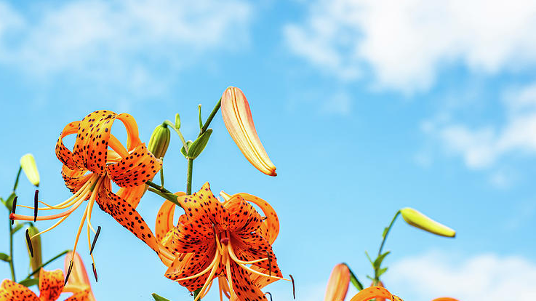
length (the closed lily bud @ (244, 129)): 72 mm
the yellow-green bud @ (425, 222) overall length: 50 mm
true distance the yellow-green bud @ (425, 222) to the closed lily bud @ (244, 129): 197 mm
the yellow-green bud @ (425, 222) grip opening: 12 mm
